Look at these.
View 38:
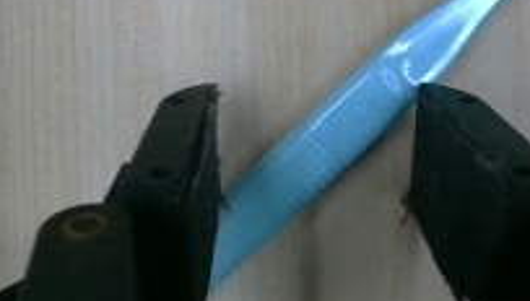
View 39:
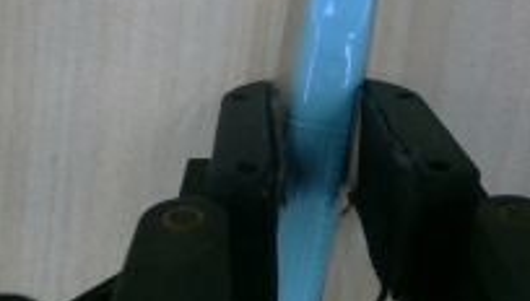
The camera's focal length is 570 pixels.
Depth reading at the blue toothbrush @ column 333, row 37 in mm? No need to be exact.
About 86 millimeters

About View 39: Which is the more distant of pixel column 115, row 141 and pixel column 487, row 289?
Pixel column 115, row 141

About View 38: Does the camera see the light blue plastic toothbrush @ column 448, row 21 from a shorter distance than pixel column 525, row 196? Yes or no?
No

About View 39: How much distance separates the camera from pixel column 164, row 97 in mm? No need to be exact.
About 110 millimeters

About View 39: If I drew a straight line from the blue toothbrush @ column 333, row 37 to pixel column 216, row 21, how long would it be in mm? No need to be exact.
About 29 millimeters

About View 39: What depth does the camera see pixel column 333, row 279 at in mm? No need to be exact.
About 117 millimeters

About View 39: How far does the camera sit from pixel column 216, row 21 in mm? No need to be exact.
About 106 millimeters

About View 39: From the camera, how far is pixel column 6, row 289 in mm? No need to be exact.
About 119 millimeters

